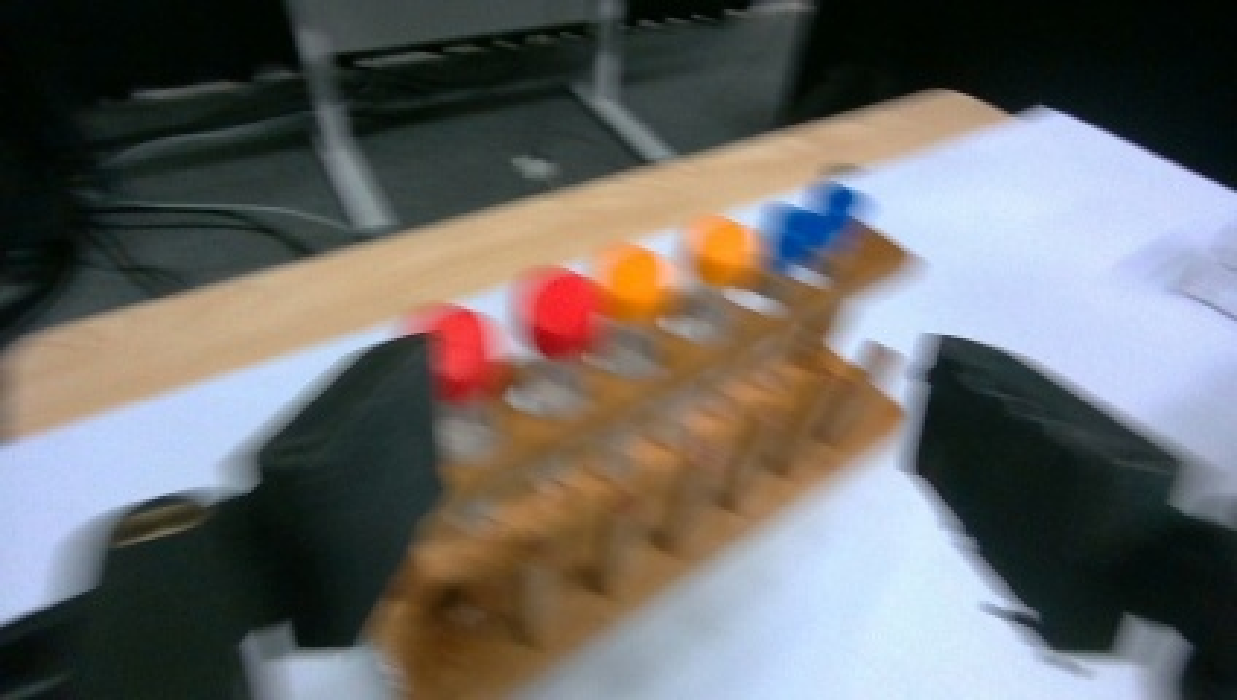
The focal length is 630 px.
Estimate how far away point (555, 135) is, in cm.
172.2
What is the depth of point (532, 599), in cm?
20.4
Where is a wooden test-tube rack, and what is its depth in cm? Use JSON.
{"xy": [617, 488], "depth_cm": 24.6}
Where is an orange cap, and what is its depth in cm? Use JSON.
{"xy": [724, 240], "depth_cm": 18.4}
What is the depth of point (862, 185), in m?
0.466
